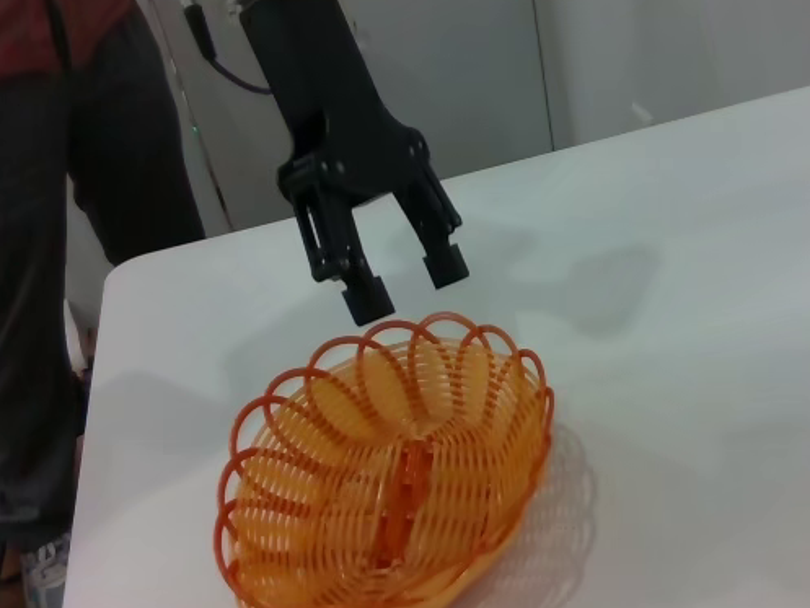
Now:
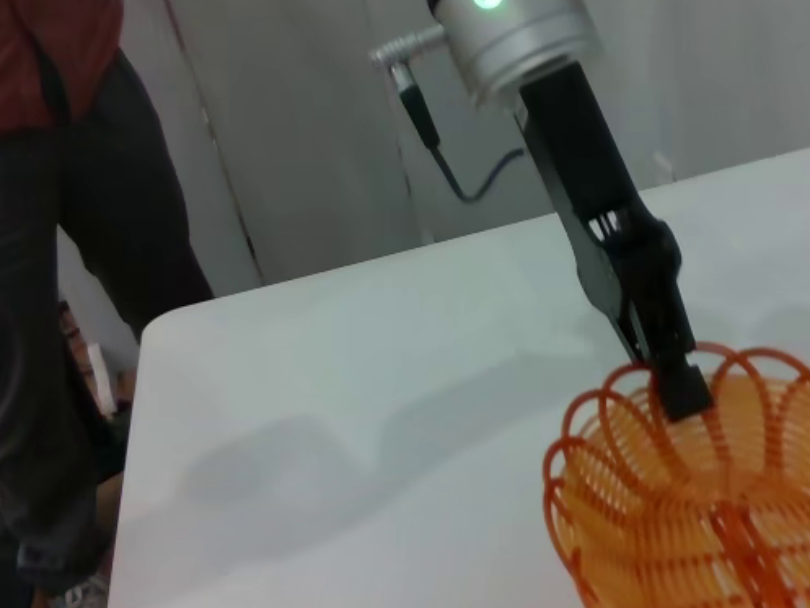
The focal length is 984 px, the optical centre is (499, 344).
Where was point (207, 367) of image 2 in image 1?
[170, 316]
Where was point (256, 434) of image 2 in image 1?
[221, 384]
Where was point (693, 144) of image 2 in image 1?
[671, 92]
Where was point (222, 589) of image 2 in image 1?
[185, 540]
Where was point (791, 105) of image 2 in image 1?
[771, 49]
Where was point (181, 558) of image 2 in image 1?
[143, 510]
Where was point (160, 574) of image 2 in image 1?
[120, 526]
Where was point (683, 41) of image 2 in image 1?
out of view
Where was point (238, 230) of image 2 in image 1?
[208, 182]
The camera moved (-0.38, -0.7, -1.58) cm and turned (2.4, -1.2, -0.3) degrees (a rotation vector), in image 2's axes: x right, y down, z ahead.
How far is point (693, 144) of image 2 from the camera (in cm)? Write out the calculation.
Same point in image 1: (671, 92)
Lens distortion: small
Corrected for the turn = (671, 92) rotated by (-2.4, 1.2, 0.3) degrees = (692, 136)
Parallax in y = 136 - 144 = -8 px, too small to triangulate
Depth by eye: about 134.6 cm
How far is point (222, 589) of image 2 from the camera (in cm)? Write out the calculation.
Same point in image 1: (185, 540)
Lens distortion: small
Corrected for the turn = (185, 540) rotated by (-2.4, 1.2, 0.3) degrees = (204, 580)
Parallax in x = 204 - 222 = -18 px
Pixels from centre = 204 - 499 = -295 px
Depth = (focal length * move right - pixels from centre * move ahead) / parallax = (984 * (-0.38) - (-295) * (-1.58)) / (-18) = (-373.92 - 466.1) / (-18) = -840.02 / (-18) = 46.7 cm
